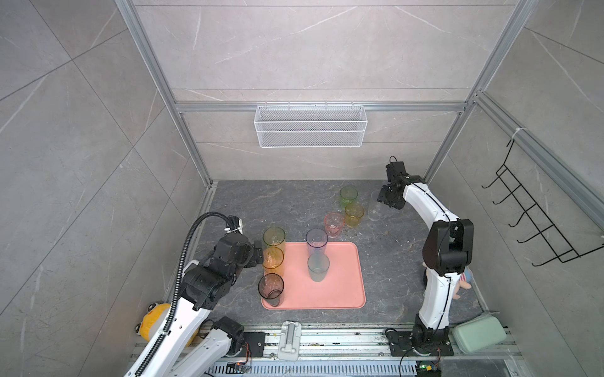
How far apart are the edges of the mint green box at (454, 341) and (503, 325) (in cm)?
18.8
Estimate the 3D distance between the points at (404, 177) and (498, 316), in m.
0.581
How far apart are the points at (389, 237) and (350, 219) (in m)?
0.199
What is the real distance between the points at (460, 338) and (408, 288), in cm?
20.2
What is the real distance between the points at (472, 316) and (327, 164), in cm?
85.8
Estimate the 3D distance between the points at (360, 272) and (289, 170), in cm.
62.7
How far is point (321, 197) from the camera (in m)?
1.174
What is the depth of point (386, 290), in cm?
86.7
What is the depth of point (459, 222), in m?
0.555
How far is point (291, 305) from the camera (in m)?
0.825
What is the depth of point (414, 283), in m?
0.884
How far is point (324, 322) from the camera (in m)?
0.796
